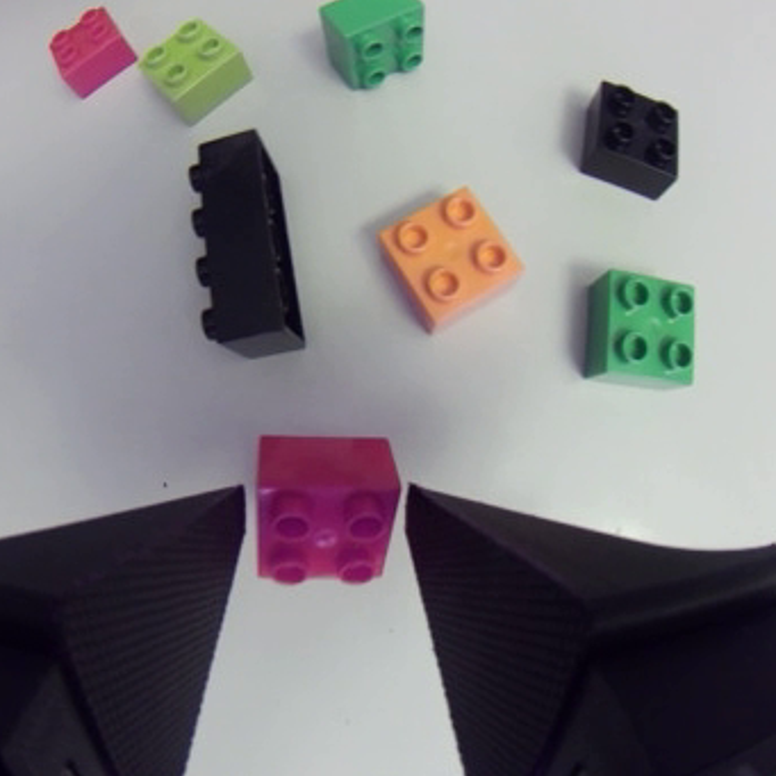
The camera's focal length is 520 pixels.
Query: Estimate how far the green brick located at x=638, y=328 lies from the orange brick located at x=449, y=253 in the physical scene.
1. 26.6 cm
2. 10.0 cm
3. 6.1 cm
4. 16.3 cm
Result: 3
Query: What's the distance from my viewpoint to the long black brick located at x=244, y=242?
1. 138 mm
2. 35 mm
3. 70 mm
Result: 1
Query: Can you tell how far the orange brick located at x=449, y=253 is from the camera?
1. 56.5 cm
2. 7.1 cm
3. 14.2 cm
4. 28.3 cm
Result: 3
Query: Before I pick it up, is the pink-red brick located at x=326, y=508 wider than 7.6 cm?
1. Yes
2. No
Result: 2
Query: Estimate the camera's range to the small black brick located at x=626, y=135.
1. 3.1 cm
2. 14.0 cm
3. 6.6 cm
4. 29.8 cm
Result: 2
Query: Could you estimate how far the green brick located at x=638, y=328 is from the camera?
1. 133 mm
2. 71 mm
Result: 1
